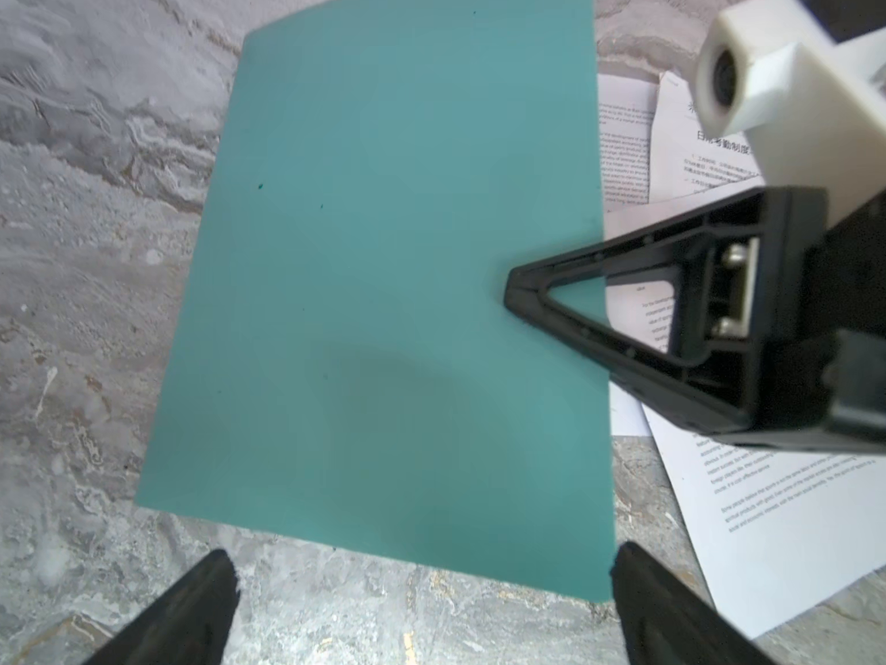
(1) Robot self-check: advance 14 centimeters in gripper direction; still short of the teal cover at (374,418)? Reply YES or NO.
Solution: NO
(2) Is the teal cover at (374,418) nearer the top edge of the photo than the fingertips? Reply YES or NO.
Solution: YES
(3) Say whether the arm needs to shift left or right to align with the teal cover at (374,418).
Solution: Left
